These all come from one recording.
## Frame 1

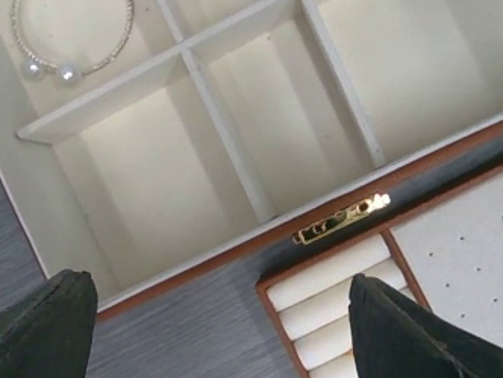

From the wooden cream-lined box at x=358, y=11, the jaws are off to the left as seen in the photo.
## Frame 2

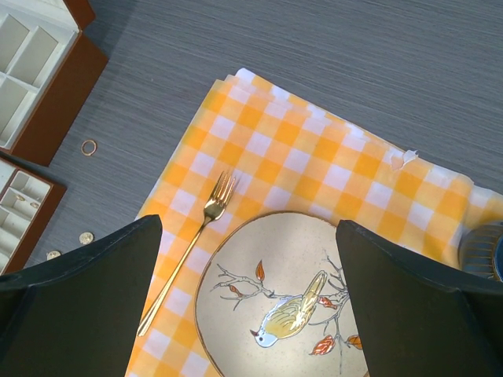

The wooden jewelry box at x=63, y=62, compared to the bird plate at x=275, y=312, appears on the left side in the image.
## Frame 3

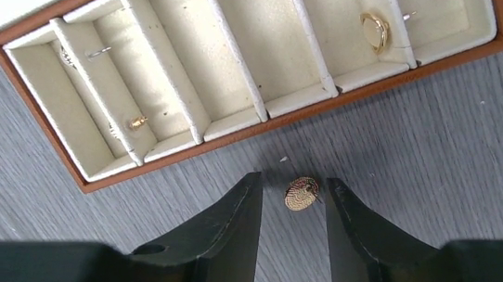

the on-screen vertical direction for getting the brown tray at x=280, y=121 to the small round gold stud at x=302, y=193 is down
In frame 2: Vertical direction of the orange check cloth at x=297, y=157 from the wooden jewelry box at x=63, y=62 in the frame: down
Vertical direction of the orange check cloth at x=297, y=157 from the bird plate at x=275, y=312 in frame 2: up
